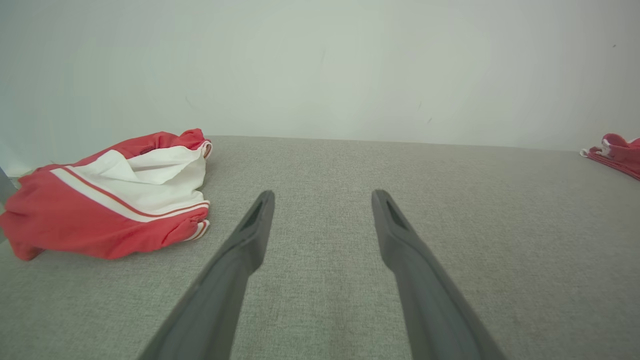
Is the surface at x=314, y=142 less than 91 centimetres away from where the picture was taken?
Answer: Yes
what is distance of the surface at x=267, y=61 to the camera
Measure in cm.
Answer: Approx. 54.1 centimetres
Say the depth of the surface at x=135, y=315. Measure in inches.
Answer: Approx. 6.9 inches
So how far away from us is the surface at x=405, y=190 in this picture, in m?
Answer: Approx. 0.298 metres
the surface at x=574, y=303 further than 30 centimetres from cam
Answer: No
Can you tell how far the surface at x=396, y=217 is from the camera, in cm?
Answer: Approx. 9.3 centimetres
